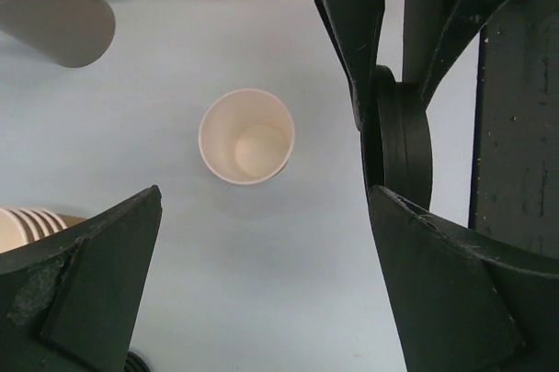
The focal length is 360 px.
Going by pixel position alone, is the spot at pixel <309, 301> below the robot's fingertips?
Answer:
yes
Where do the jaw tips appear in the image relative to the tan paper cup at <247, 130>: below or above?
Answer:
below
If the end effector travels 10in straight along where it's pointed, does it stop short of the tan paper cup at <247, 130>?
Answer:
no
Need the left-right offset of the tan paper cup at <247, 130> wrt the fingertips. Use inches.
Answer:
0.8in to the left
